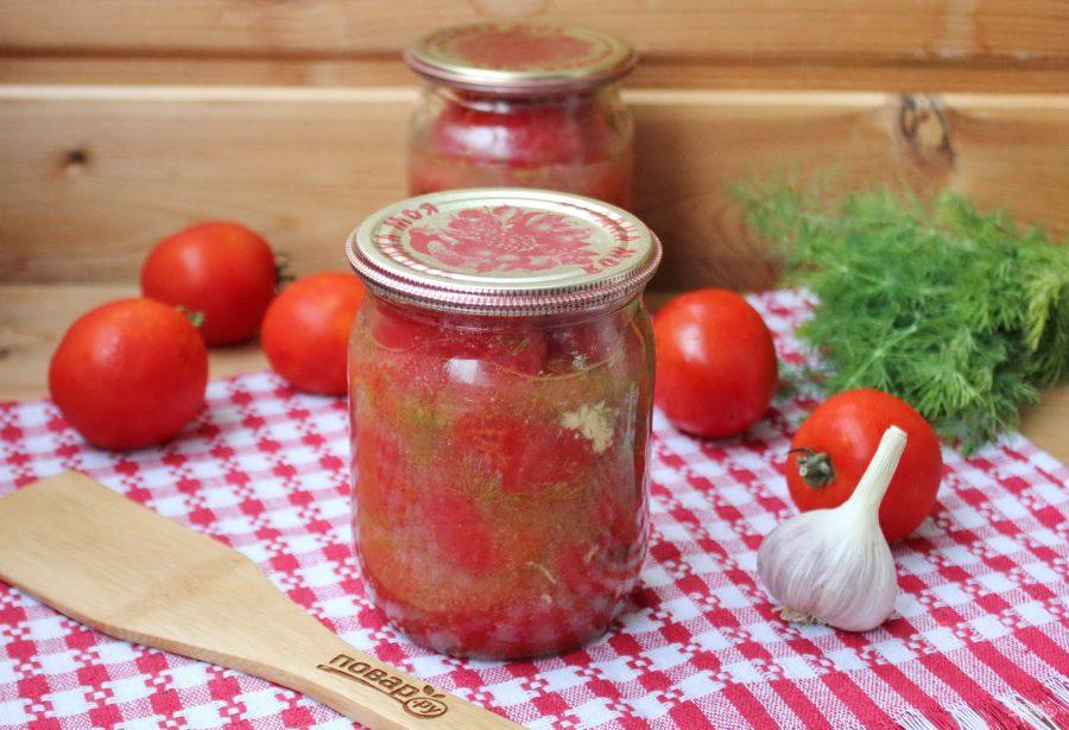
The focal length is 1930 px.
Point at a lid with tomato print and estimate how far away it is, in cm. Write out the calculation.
Location: (505, 252)
Edge pixels: (346, 247), (659, 254)
Apparent size = √((659 − 346)² + (254 − 247)²) = 313 px
True size ≈ 9.0 cm
Distance = focal length × true size ÷ apparent size = 1930 × 9.0 ÷ 313 = 55.5 cm
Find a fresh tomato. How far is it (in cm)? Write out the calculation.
Location: (130, 374)
Edge pixels: (54, 400), (204, 348)
Apparent size = √((204 − 54)² + (400 − 348)²) = 159 px
True size ≈ 5.5 cm
Distance = focal length × true size ÷ apparent size = 1930 × 5.5 ÷ 159 = 66.8 cm
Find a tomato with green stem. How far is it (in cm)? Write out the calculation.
Location: (852, 452)
Edge pixels: (795, 436), (938, 481)
Apparent size = √((938 − 795)² + (481 − 436)²) = 150 px
True size ≈ 4.9 cm
Distance = focal length × true size ÷ apparent size = 1930 × 4.9 ÷ 150 = 63.0 cm
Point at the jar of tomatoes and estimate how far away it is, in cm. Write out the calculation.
Location: (500, 417)
Edge pixels: (497, 655), (504, 189)
Apparent size = √((504 − 497)² + (655 − 189)²) = 466 px
True size ≈ 13.4 cm
Distance = focal length × true size ÷ apparent size = 1930 × 13.4 ÷ 466 = 55.5 cm
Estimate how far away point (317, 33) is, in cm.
79.2
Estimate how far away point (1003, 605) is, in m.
0.606
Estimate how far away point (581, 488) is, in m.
0.554
